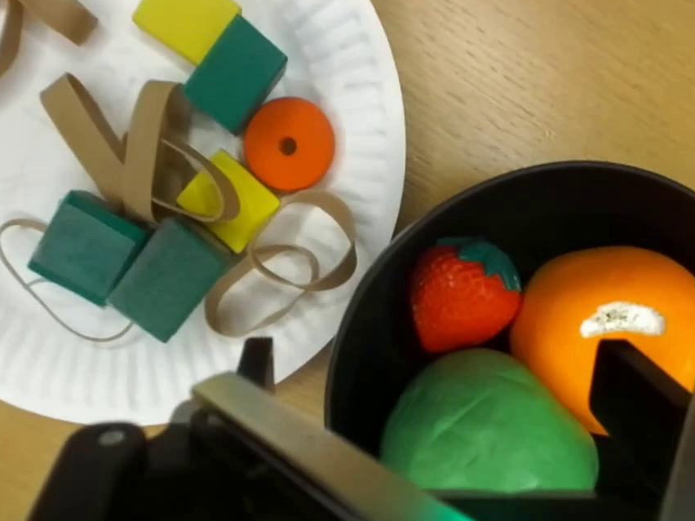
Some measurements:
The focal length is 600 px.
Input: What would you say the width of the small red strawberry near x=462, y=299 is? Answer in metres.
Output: My estimate is 0.042m.
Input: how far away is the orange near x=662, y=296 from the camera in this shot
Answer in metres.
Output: I'd say 0.208m.
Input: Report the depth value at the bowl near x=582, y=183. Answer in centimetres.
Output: Depth: 21.0cm.
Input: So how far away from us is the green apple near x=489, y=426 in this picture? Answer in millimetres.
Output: I'd estimate 198mm.
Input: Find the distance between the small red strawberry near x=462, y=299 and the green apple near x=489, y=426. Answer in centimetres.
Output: Around 4.8cm, point to point.
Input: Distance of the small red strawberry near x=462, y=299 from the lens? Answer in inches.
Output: Roughly 8.7in from the viewpoint.
